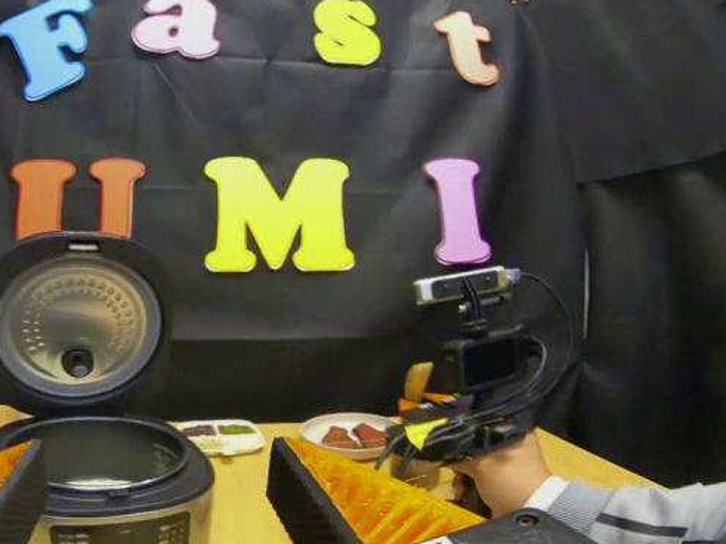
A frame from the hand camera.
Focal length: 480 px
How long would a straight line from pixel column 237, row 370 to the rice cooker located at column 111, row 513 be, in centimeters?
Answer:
68.4 centimeters
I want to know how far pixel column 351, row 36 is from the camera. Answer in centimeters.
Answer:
109.0 centimeters
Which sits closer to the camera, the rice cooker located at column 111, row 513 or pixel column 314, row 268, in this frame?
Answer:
The rice cooker located at column 111, row 513
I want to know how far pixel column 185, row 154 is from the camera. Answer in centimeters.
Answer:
94.8 centimeters
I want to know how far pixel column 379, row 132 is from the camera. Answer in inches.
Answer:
43.4 inches
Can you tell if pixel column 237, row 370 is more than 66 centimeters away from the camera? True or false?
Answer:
True
